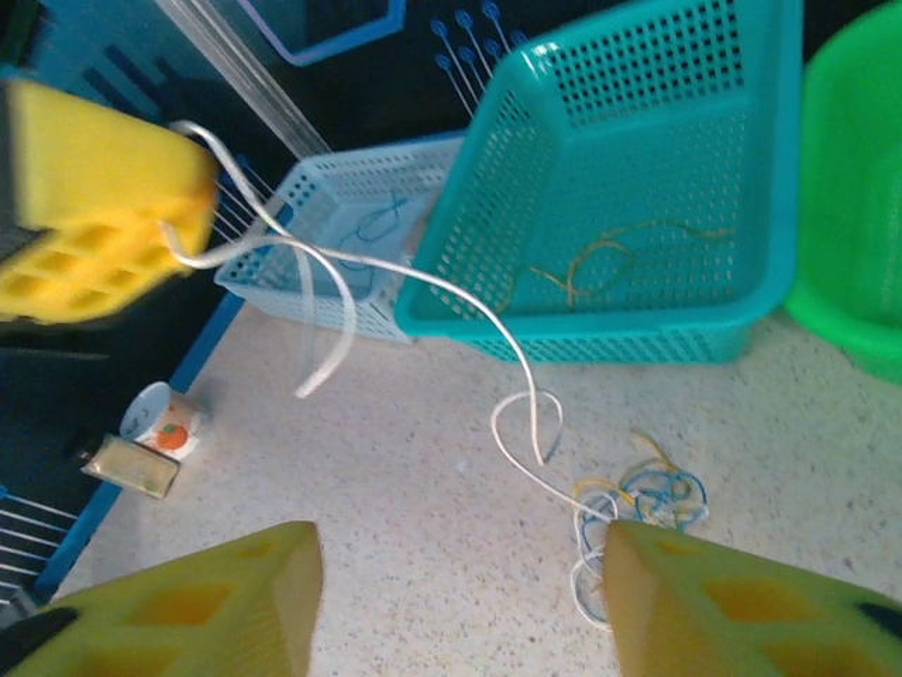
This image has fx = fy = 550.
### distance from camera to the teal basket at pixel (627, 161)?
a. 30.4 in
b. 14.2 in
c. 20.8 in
c

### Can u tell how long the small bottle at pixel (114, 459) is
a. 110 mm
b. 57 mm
a

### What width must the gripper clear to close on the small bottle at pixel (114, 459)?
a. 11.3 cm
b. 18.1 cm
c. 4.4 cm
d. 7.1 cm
c

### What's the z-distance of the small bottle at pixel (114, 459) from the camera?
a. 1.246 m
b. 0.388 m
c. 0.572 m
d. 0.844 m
c

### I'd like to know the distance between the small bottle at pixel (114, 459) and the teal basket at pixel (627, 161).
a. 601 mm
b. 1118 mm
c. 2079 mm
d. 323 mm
a

